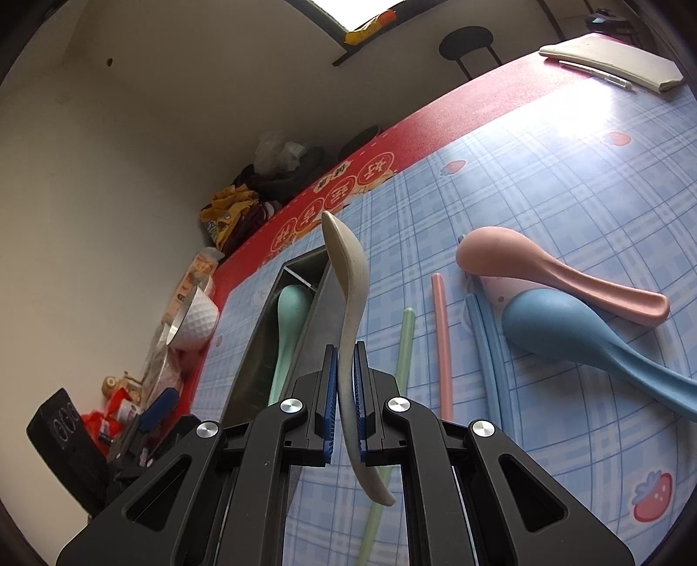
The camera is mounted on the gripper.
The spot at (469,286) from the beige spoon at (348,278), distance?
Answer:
9.3 centimeters
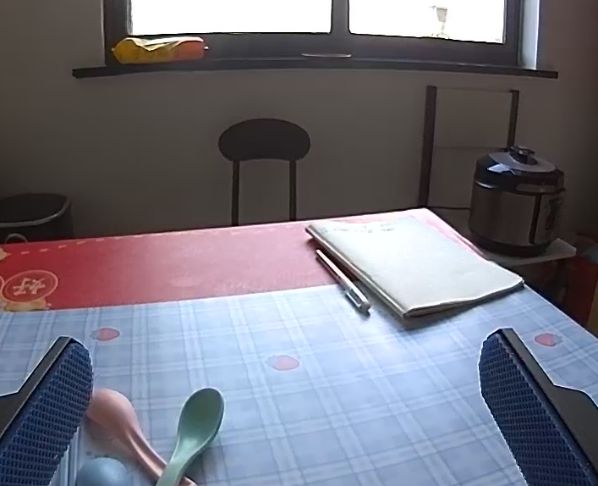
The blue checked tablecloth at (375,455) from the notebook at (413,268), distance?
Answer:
30.6 centimeters
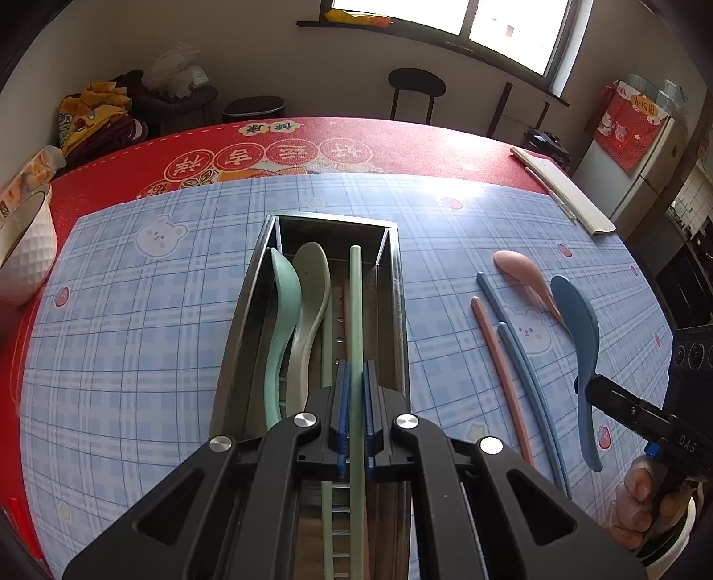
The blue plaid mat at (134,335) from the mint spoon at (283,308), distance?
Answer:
12.9 centimeters
